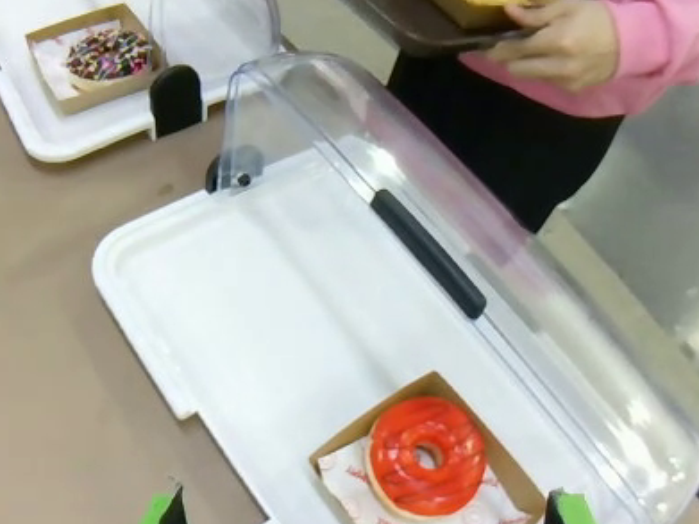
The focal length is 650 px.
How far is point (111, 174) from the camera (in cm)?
58.8
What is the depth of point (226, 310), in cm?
53.3
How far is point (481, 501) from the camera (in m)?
0.489
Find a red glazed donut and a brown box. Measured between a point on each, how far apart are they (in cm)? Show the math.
Red glazed donut: pixel (429, 422), depth ≈ 48.0 cm
Brown box: pixel (517, 483), depth ≈ 48.4 cm
Difference across the image ≈ 8.7 cm
Depth difference = 48.4 − 48.0 = 0.4 cm
Total distance = √(difference across the image² + depth difference²) = √(8.7² + 0.4²) = 8.7 cm
